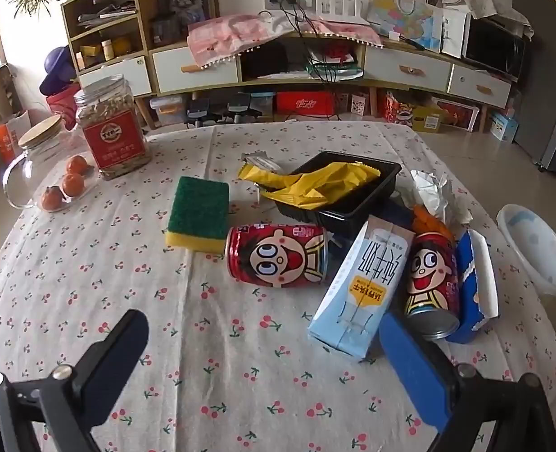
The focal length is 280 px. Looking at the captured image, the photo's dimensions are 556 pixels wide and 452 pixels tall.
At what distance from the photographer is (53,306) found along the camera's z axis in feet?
0.73

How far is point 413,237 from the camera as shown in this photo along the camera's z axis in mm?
224

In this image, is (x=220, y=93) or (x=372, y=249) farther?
(x=220, y=93)

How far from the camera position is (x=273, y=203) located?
0.34m

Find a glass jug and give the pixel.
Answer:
(34, 159)

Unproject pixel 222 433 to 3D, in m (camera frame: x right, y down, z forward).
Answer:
(-0.039, 0.152, 0.159)

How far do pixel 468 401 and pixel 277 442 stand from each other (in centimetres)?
16.1

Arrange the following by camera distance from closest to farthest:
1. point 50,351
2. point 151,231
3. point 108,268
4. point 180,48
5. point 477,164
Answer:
1. point 50,351
2. point 108,268
3. point 151,231
4. point 180,48
5. point 477,164

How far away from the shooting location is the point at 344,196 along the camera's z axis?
26.5 cm

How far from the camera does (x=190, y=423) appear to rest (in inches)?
6.33

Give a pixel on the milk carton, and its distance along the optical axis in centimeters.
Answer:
(359, 289), 20.1 centimeters

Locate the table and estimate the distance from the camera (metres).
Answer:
(229, 402), 0.178 metres

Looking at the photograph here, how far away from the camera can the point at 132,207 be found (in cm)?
33.1

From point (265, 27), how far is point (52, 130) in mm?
997

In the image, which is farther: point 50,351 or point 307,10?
point 307,10

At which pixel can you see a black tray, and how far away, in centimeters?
(369, 205), 25.1 centimeters

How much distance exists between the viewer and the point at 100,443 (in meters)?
0.14

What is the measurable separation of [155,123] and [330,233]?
49.64 inches

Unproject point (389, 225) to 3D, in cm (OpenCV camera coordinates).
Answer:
(9.9, -0.1, 23.3)

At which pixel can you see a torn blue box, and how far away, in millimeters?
(475, 285), 180 millimeters

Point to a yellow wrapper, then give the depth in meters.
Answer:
(314, 186), 0.265 meters

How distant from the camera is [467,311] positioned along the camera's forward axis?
178mm

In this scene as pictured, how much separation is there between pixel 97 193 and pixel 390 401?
1.487 feet
